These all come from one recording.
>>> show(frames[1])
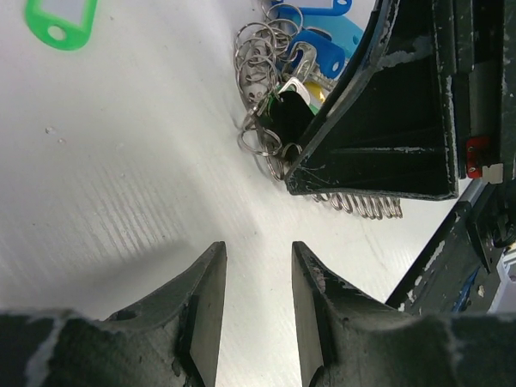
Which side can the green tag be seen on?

left

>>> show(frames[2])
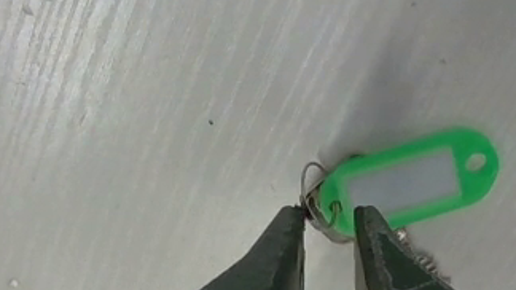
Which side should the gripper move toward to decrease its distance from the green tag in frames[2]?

right

